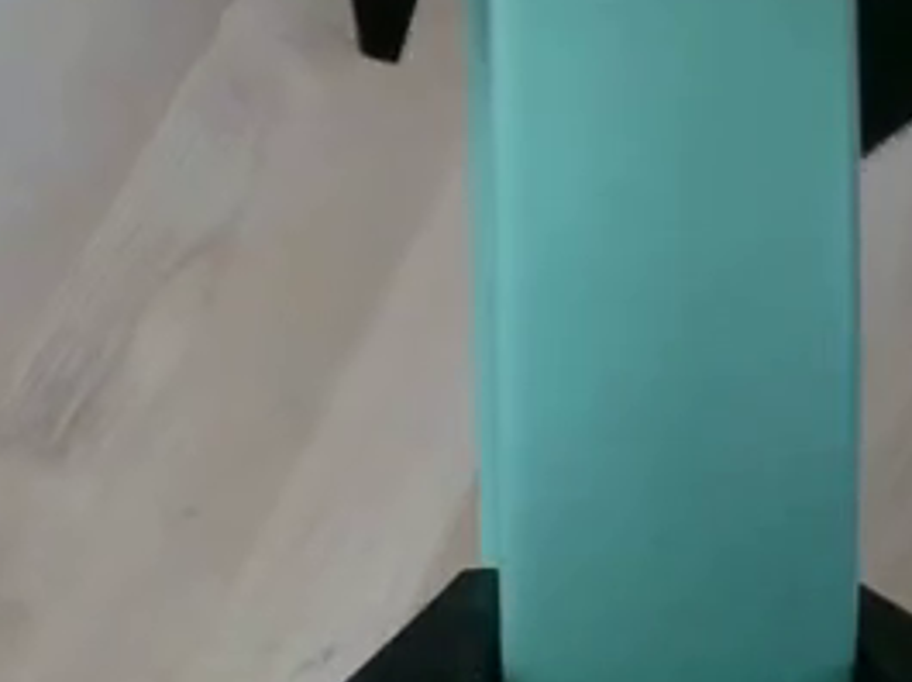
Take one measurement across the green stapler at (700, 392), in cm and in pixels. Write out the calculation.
Physical size: about 2.8 cm
Edge pixels: (481, 398), (860, 389)
Size in pixels = sqrt((860 - 481)^2 + (398 - 389)^2) = 379 px
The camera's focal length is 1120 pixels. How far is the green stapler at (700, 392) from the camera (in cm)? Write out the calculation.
Distance from the camera = focal length * physical size / size in pixels = 1120 * 2.8 / 379 = 8.3 cm
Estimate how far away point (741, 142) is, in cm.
8.1
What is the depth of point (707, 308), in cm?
8.1
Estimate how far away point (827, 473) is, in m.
0.082
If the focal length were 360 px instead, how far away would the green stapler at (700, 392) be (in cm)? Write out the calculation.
Distance from the camera = focal length * physical size / size in pixels = 360 * 2.8 / 379 = 2.7 cm
